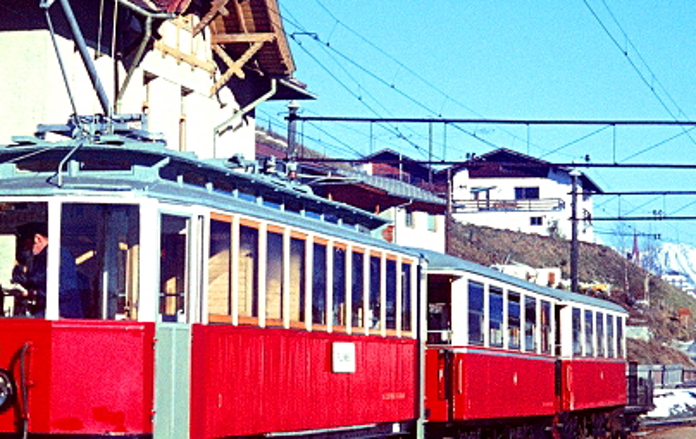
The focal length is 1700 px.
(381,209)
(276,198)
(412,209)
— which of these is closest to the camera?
(276,198)

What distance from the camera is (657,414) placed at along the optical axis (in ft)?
168

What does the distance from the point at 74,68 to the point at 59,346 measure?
1453cm

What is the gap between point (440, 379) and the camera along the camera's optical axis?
21079 mm

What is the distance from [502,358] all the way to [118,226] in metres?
12.4

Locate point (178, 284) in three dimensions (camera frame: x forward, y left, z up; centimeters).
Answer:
(1285, 129, -50)

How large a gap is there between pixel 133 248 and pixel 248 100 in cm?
2203

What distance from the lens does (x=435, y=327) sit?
71.7 ft

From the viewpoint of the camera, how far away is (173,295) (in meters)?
12.8

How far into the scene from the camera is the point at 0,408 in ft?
39.7

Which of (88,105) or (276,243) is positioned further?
(88,105)

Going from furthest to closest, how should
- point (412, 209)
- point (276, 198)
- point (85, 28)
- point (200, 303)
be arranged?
point (412, 209) → point (85, 28) → point (276, 198) → point (200, 303)

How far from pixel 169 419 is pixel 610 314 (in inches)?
882

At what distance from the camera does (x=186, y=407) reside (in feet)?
41.9

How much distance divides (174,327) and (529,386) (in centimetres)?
1442

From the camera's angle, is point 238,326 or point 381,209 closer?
point 238,326

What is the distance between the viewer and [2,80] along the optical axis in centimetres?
2543

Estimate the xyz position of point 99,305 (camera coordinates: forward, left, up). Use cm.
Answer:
(1236, 182, -63)

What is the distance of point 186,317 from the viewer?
12.9m

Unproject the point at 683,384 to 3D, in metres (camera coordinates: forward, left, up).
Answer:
(67.77, -13.22, -6.52)

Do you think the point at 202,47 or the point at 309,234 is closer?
the point at 309,234

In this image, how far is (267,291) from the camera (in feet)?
47.2

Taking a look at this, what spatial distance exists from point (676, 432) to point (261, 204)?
88.7ft
